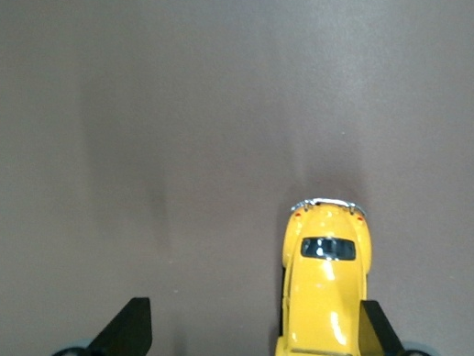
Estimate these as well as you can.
With respect to the gripper tips, the lateral displacement of the yellow beetle car is 0.034 m to the right.
In my own camera frame, to point at the yellow beetle car I have to go up.
